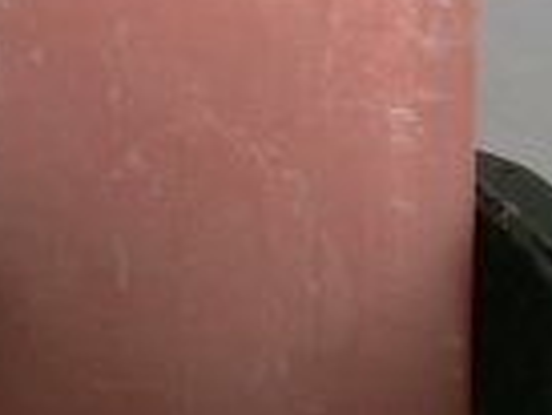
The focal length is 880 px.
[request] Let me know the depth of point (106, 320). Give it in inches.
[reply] 3.1in.
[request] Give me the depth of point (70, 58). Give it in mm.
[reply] 76mm.
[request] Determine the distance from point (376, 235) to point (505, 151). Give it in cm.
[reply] 10.1cm.
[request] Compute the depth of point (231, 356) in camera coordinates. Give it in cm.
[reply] 8.0cm.
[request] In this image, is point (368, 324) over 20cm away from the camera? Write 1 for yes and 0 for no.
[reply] 0
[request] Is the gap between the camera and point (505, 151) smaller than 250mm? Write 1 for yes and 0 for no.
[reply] 1
